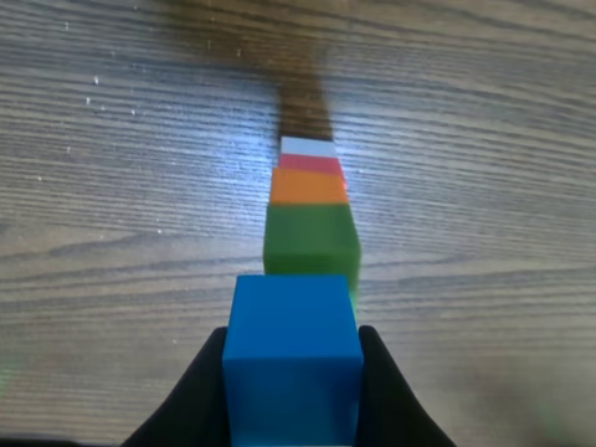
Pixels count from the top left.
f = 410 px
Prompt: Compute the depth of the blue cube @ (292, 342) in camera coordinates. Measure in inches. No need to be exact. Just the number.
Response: 3

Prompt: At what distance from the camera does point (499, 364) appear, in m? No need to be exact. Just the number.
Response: 0.28

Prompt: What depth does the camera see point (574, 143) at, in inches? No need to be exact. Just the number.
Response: 8

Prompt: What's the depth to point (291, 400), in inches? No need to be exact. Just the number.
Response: 3

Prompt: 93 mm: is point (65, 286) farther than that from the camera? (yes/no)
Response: Yes.

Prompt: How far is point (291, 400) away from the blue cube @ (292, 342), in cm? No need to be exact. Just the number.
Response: 1

